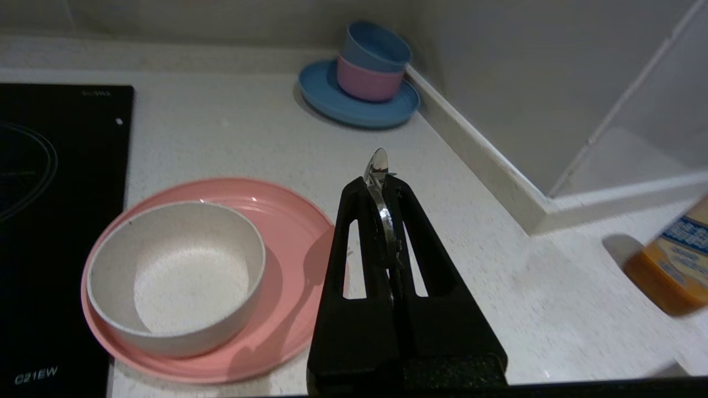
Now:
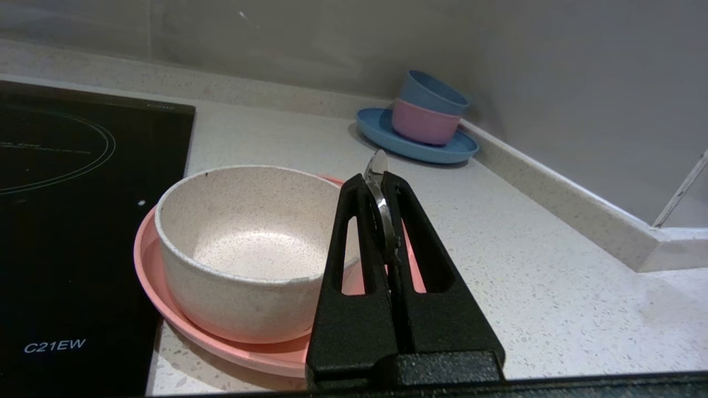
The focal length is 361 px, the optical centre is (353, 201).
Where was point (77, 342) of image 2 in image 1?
[52, 370]
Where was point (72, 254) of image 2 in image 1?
[35, 291]
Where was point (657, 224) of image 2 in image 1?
[550, 195]
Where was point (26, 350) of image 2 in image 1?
[16, 382]
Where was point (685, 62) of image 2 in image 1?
[584, 49]
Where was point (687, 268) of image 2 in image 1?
[577, 225]
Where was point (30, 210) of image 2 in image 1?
out of view
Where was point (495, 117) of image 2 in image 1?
[438, 70]
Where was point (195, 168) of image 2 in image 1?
[136, 172]
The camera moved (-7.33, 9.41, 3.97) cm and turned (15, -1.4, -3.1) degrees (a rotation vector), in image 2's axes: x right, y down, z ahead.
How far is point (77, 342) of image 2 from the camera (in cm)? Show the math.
Same point in image 1: (52, 370)
Lens distortion: small
With the camera's turn undone = (52, 370) rotated by (-15, 1.4, 3.1) degrees = (4, 478)
Disparity in y = 478 − 342 = 136 px
Pixels from centre = 478 − 201 = 277 px
Depth = (focal length × move down − pixels from centre × move ahead) ÷ disparity = (361 × 9.41 − 277 × 3.97) ÷ 136 = (3397.01 − 1099.69) ÷ 136 = 2297.32 ÷ 136 = 16.9 cm
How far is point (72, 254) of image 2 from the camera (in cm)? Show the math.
Same point in image 1: (35, 291)
Lens distortion: small
With the camera's turn undone = (35, 291) rotated by (-15, 1.4, 3.1) degrees = (12, 378)
Disparity in y = 378 − 254 = 124 px
Pixels from centre = 378 − 201 = 177 px
Depth = (focal length × move down − pixels from centre × move ahead) ÷ disparity = (361 × 9.41 − 177 × 3.97) ÷ 124 = (3397.01 − 702.69) ÷ 124 = 2694.32 ÷ 124 = 21.7 cm
